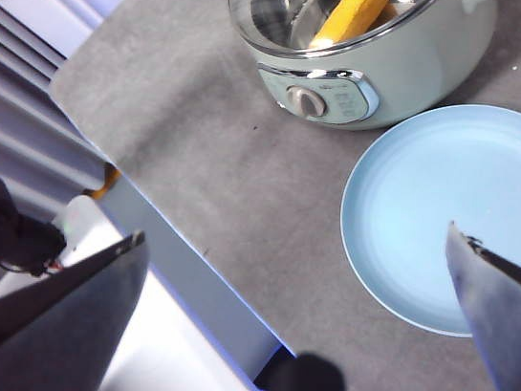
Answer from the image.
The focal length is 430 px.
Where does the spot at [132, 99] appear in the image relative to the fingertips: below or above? above
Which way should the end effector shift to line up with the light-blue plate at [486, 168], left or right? right
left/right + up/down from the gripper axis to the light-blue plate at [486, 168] 16.4 cm right, 7.3 cm down
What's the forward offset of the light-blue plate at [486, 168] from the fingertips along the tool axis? 23.9 cm
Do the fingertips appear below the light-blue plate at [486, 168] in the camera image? yes
